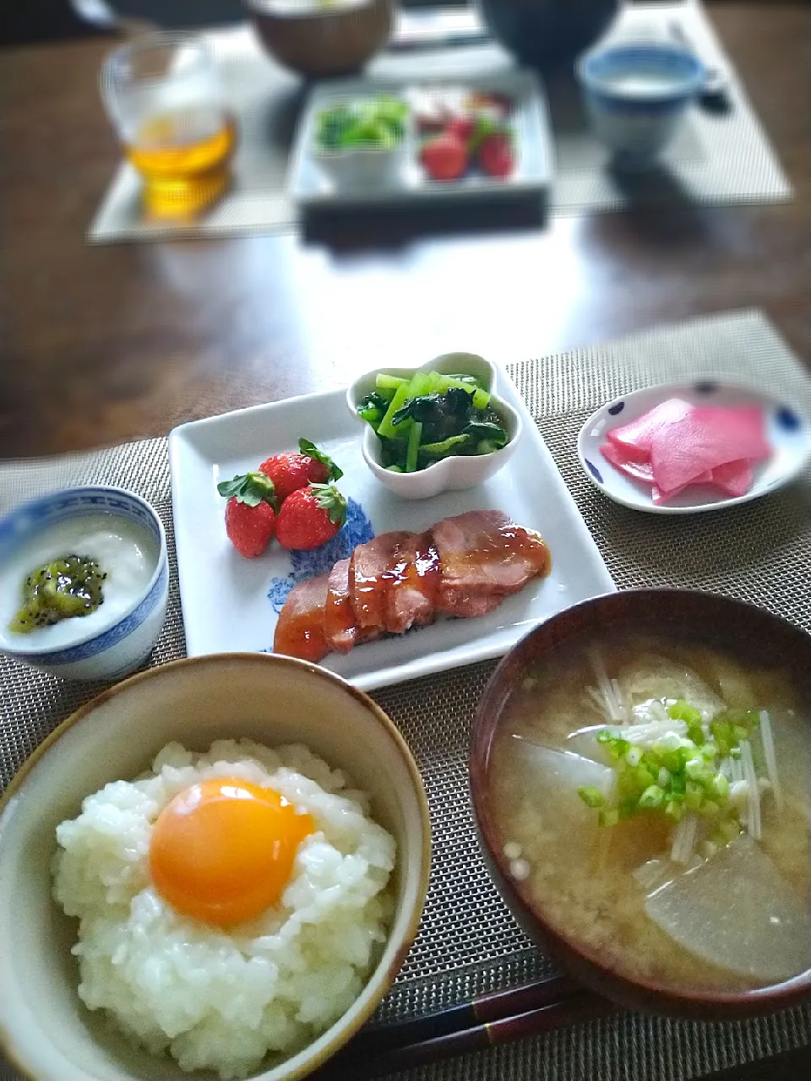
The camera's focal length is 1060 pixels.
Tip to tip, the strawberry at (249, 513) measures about 3.6 centimetres.
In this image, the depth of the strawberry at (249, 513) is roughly 45.7 centimetres.
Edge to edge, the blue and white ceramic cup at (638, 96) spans 8.2 centimetres.
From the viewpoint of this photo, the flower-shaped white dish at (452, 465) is 46.1 centimetres away.
